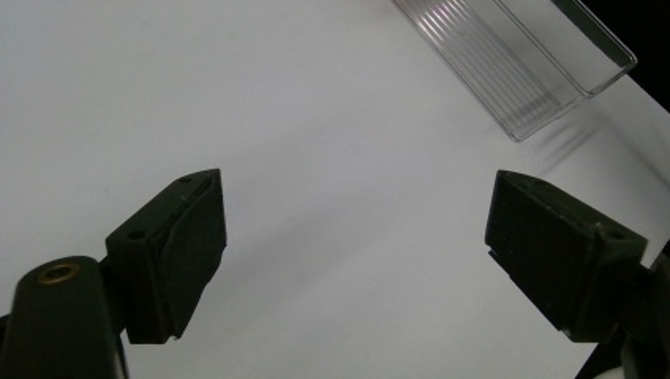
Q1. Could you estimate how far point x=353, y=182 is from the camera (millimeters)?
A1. 254 mm

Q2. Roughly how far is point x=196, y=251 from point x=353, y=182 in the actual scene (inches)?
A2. 7.0 in

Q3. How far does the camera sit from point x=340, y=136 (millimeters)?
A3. 267 mm

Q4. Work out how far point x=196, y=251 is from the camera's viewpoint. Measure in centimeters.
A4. 8.2 cm

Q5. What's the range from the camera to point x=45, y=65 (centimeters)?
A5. 22.3 cm

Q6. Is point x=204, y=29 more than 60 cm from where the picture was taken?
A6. No

